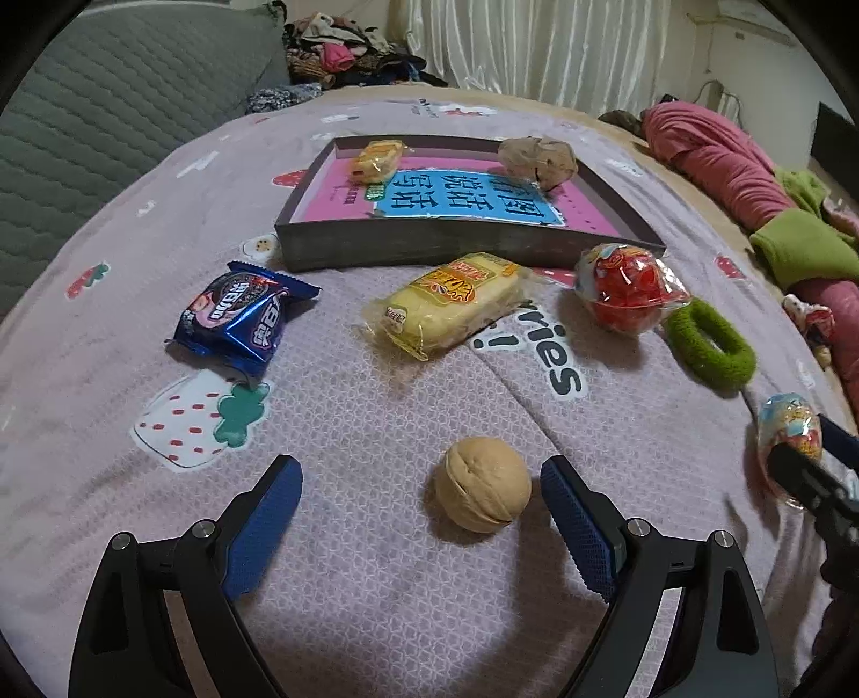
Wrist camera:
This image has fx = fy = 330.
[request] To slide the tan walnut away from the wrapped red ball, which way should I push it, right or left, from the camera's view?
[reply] left
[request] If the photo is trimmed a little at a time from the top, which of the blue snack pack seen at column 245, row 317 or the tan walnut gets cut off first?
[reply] the blue snack pack
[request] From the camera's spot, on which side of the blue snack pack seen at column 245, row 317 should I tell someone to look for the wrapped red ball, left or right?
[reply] right
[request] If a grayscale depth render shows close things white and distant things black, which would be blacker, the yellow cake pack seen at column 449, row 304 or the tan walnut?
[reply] the yellow cake pack
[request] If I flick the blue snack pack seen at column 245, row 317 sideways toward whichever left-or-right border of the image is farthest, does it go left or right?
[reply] right
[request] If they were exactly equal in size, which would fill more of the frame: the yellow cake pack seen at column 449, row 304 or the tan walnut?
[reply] the tan walnut
